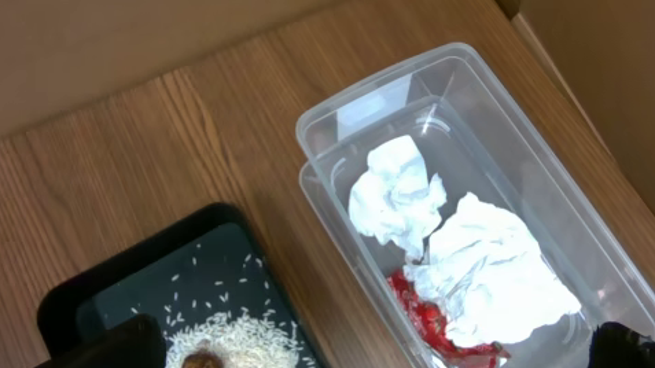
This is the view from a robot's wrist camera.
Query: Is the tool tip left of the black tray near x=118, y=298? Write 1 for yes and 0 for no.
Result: 0
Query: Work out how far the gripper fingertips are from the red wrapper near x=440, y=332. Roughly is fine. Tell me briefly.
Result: 13 inches, roughly.
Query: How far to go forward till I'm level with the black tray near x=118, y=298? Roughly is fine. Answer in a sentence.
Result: The black tray near x=118, y=298 is 10 inches ahead.
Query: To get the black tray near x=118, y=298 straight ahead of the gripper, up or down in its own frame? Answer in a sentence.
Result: It's down.
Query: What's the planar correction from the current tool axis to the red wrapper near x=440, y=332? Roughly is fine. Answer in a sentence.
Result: Go 2 inches right and 9 inches down.
